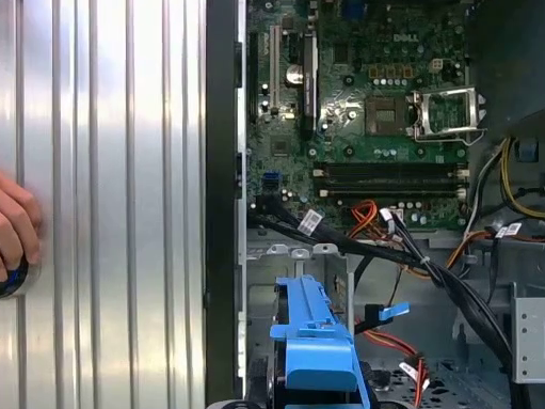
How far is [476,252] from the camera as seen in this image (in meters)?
0.415

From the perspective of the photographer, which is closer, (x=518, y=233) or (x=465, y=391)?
(x=465, y=391)

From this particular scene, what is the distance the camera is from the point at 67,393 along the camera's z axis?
44.7 centimetres

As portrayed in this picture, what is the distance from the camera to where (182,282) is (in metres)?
0.454

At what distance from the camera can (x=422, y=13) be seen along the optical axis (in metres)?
0.450

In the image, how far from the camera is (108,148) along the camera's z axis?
0.461 metres

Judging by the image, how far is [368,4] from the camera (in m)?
0.435

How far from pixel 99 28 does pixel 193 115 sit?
0.460 feet

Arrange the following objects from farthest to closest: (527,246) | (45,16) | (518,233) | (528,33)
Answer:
(45,16), (518,233), (528,33), (527,246)

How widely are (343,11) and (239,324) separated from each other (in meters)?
0.341

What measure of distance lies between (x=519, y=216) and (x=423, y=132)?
0.138 metres

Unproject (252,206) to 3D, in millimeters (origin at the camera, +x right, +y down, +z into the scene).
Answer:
(-20, 2, 431)

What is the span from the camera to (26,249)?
0.426 metres

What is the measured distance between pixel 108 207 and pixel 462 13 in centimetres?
43.2

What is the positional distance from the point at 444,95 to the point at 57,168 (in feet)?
1.379

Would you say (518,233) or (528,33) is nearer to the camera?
(528,33)

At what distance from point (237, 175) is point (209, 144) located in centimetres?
2.8

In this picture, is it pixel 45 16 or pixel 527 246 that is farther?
pixel 45 16

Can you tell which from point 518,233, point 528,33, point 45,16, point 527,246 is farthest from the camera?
point 45,16

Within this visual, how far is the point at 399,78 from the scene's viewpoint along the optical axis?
446 millimetres

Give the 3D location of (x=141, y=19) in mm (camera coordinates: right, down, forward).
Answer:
(-143, -201, 468)

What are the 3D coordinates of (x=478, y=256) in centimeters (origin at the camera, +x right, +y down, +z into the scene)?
(20.2, 5.1, 40.8)

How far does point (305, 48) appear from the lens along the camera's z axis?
37.9cm
